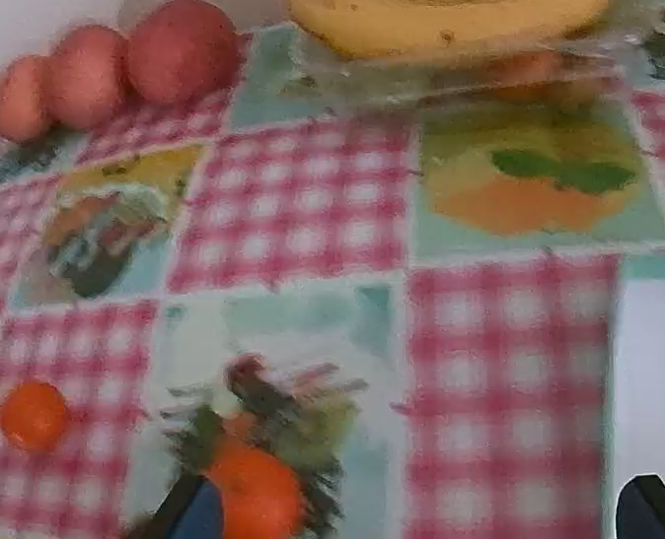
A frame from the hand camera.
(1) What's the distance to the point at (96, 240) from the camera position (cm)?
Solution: ~33.6 cm
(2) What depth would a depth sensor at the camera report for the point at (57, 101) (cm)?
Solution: ~40.2 cm
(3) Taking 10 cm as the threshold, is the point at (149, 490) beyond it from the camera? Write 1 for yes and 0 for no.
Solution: 1
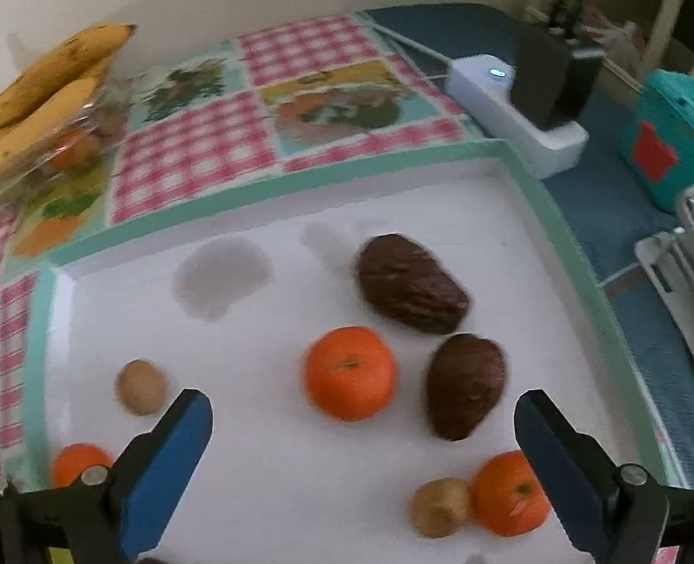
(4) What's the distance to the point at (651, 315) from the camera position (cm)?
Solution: ~17.7 cm
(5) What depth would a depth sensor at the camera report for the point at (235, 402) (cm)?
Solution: ~16.9 cm
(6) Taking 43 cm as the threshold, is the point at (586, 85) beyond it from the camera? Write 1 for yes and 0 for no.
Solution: 0
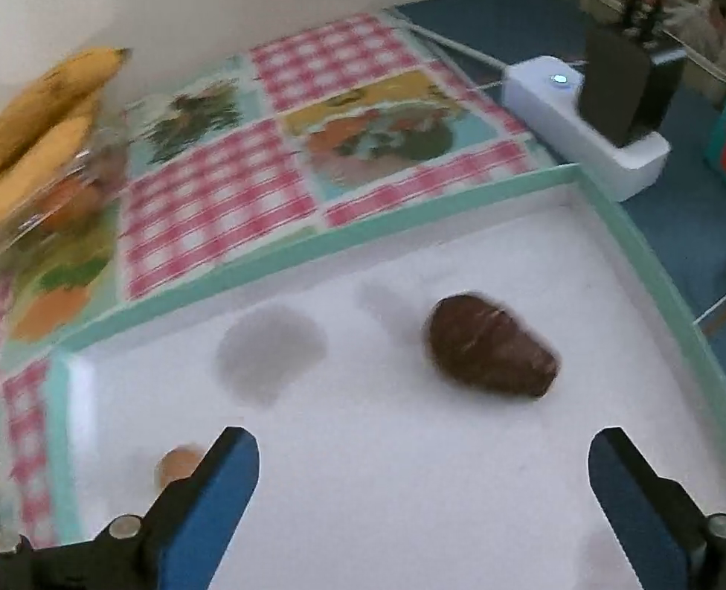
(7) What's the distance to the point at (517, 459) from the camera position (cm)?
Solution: ~16.8 cm
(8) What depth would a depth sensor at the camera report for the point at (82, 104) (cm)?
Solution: ~26.9 cm
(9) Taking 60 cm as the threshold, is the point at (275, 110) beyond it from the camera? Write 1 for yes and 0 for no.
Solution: 0
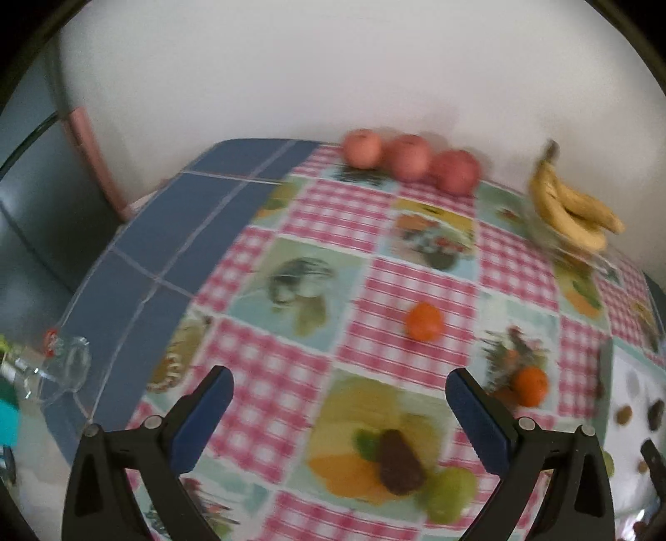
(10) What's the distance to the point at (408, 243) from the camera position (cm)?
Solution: ~28.1 cm
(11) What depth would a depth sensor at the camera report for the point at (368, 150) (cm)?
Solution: ~34.2 cm
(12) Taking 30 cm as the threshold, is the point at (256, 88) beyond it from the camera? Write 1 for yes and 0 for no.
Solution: 1
